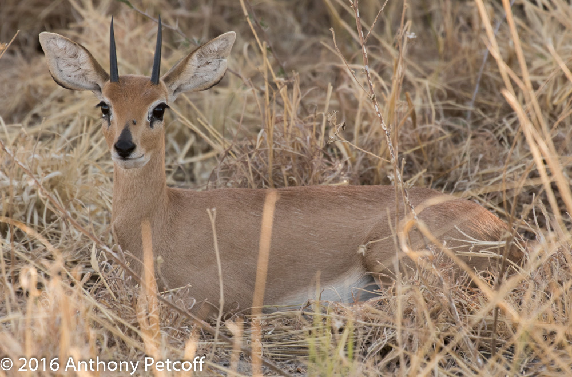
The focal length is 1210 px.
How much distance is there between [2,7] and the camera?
1681 cm

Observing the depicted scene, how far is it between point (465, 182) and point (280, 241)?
10.7 feet

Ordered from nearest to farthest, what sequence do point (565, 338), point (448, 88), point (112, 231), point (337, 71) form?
point (565, 338) < point (112, 231) < point (448, 88) < point (337, 71)

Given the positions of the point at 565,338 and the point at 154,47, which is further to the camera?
the point at 154,47

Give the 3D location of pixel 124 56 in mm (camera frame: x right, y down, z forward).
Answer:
(-1887, -1548, 14203)

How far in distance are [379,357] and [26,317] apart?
2.07 metres

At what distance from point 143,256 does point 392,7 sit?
10926 millimetres

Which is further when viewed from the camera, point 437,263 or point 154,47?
point 154,47

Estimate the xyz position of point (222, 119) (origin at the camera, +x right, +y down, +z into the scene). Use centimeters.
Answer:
(-71, -77, 1353)

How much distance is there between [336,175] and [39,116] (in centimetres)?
486

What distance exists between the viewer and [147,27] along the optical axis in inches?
609

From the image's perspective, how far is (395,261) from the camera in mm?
6293

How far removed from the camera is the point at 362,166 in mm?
10758

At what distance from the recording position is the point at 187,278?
7.75m

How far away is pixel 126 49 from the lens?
14.2 metres

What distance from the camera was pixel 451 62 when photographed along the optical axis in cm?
1312

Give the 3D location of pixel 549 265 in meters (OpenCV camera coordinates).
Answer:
(1.58, 0.46, 7.29)

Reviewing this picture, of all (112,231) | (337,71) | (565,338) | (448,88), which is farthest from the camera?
(337,71)

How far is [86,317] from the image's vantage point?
5617mm

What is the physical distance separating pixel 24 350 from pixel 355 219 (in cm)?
332

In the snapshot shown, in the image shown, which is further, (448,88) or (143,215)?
(448,88)

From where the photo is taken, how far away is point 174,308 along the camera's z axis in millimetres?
5793

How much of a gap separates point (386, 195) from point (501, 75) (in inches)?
185
